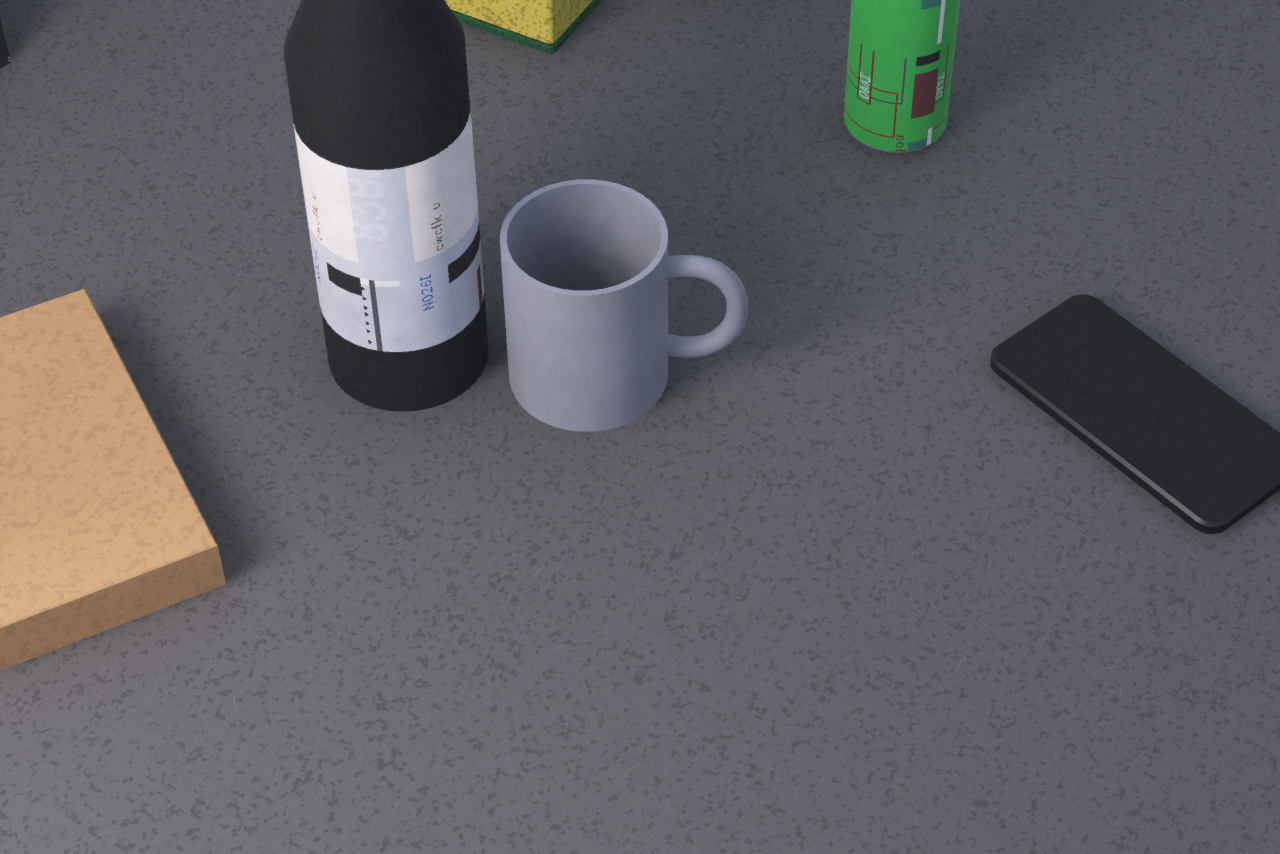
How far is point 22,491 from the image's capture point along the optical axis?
1091mm

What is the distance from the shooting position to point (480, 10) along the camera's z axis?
1333 mm

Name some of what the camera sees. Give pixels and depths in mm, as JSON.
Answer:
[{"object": "mug", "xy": [600, 332], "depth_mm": 1102}]

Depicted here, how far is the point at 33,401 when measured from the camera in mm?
1126

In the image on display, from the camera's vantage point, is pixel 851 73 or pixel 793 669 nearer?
pixel 793 669

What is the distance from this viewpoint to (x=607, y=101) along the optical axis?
4.281ft

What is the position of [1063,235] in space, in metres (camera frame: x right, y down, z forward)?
(0.209, -0.095, 1.235)

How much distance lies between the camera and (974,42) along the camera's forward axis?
1335mm

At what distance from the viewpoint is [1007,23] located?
1345 millimetres

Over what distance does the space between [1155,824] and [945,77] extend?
0.417m

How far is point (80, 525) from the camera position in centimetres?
107.7

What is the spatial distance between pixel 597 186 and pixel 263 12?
31.3 centimetres

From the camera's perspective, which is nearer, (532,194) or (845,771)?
(845,771)

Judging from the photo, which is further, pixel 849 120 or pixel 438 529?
pixel 849 120

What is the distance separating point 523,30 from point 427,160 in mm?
293

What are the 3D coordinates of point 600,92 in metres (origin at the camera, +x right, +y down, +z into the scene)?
(-0.021, -0.175, 1.310)

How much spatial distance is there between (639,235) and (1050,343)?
202 mm

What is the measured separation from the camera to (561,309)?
1.092m
